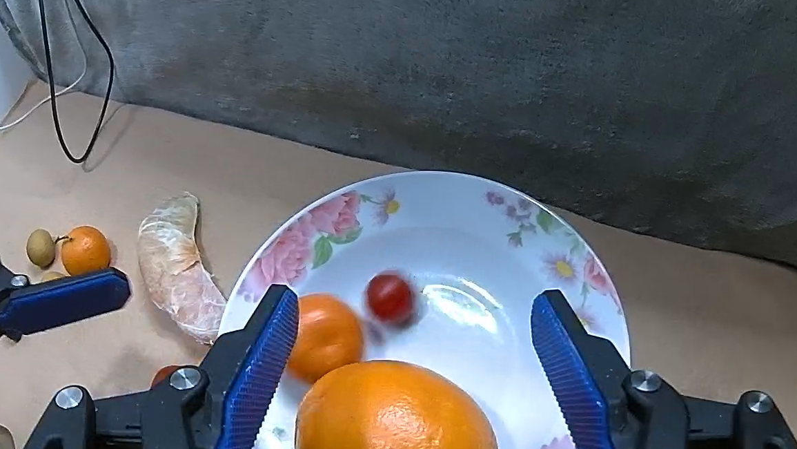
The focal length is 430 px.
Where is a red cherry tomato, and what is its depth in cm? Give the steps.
Location: (390, 299)
Endpoints: (389, 273), (389, 323)
Size in pixels = 323 − 273 = 50 px
Physical size ≈ 2.3 cm
Depth = focal length × physical size / size in pixels = 430 × 2.3 / 50 = 19.8 cm
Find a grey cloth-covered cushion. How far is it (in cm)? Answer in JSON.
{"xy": [589, 18], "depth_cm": 14.0}
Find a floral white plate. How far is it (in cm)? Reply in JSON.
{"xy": [478, 249], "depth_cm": 20.1}
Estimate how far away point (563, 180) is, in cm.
21.3
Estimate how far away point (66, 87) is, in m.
0.358
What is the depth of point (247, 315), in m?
0.180
